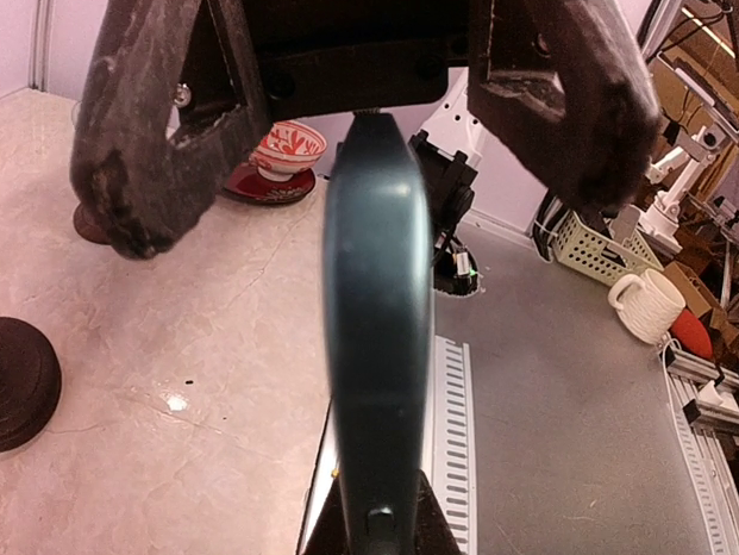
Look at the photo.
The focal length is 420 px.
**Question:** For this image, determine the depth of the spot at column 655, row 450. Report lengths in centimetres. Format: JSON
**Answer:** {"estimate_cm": 39.4}

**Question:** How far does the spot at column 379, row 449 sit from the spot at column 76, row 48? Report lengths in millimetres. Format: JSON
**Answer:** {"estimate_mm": 885}

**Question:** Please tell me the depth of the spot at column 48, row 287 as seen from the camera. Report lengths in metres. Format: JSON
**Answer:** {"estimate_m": 0.299}

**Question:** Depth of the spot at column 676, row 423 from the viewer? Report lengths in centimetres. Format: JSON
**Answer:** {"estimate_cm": 44.6}

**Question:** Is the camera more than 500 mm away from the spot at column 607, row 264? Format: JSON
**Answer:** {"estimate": true}

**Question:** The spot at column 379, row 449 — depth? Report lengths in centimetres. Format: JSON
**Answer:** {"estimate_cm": 5.2}

